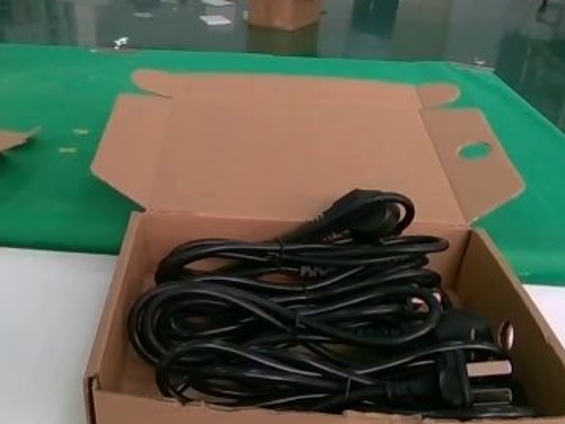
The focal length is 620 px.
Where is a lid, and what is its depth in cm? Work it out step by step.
Pixel: (255, 146)
Opposite edges: (102, 138), (510, 159)
Size in the image = √((510 - 102)² + (159 - 138)²) = 409 px
Actual size ≈ 32.2 cm
Distance = focal length · actual size / size in the image = 620 · 32.2 / 409 = 48.8 cm
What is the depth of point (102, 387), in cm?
29.7
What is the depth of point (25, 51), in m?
0.937
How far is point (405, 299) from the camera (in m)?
0.370
